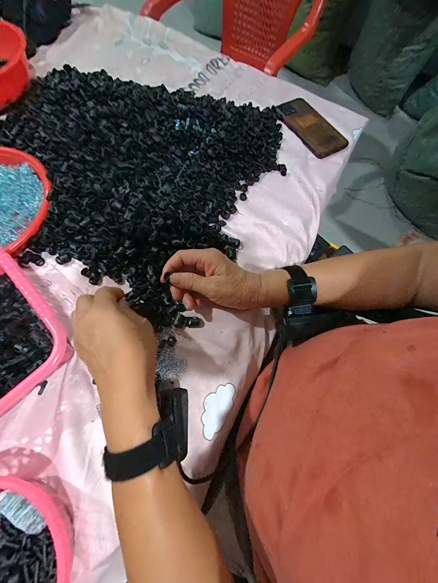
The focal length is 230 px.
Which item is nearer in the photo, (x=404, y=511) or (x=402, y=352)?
(x=404, y=511)

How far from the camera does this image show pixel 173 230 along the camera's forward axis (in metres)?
0.354

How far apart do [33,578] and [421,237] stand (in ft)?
4.625

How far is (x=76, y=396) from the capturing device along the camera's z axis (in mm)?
294

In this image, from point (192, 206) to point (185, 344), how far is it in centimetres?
22.4

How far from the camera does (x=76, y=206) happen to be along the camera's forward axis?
356 mm

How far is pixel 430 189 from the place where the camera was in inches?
36.12

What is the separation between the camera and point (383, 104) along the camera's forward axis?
143.3 centimetres

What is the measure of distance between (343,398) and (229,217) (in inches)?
12.21

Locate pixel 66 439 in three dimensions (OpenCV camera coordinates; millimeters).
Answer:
(-182, 178, 277)

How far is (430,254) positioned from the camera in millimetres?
278

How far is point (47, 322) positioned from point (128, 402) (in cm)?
14.8

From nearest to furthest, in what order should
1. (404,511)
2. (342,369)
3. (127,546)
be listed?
(404,511) → (127,546) → (342,369)

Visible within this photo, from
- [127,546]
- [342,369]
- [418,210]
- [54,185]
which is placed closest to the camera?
[127,546]

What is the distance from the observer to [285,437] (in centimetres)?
24.4

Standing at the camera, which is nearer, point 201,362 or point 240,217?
point 201,362

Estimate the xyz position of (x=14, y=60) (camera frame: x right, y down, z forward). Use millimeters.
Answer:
(-411, -466, 466)

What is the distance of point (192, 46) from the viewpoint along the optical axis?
1.870ft

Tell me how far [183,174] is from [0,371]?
38.0 centimetres

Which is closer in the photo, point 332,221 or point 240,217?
point 240,217

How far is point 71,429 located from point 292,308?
1.040 ft

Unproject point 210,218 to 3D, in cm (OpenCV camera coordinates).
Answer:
(-1.4, -12.3, 38.8)

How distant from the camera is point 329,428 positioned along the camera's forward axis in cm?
21.4
